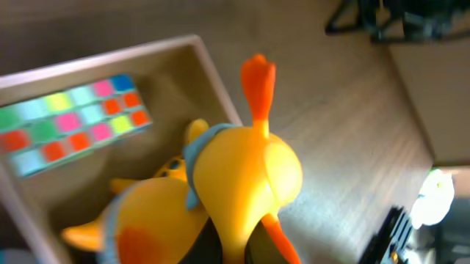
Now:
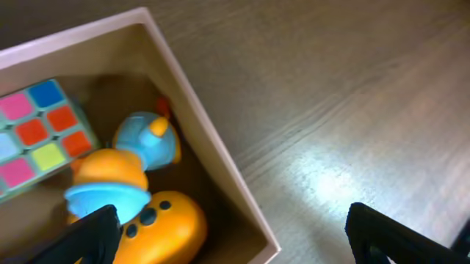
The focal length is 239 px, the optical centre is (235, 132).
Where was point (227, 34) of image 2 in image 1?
[225, 61]
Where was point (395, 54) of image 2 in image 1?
[335, 87]
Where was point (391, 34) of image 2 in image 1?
[332, 73]
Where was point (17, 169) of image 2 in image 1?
[102, 130]
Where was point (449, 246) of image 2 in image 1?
[376, 230]
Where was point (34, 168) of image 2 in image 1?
[112, 131]
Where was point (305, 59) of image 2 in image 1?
[276, 84]
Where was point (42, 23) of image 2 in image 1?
[101, 38]
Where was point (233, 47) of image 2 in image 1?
[229, 70]
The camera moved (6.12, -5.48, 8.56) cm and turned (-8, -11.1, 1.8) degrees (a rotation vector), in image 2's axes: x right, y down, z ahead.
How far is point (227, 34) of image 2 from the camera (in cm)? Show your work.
In image 1: (225, 61)
Lens distortion: small
With the camera's turn undone = (225, 61) rotated by (8, 11.1, -1.8) degrees = (269, 21)
Disparity in x = 269 − 227 = 42 px
Pixels from centre = 269 − 235 = 34 px
Depth = (focal length × move right − pixels from centre × move ahead) / disparity = (239 × 6.12 − 34 × 8.56) / 42 = (1462.68 − 291.04) / 42 = 1171.64 / 42 = 27.9 cm
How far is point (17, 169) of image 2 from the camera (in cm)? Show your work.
In image 1: (102, 130)
Lens distortion: small
With the camera's turn undone = (102, 130) rotated by (8, 11.1, -1.8) degrees = (156, 101)
Disparity in x = 156 − 17 = 139 px
Pixels from centre = 156 − 235 = -79 px
Depth = (focal length × move right − pixels from centre × move ahead) / disparity = (239 × 6.12 − (-79) × 8.56) / 139 = (1462.68 − (-676.24)) / 139 = 2138.92 / 139 = 15.4 cm
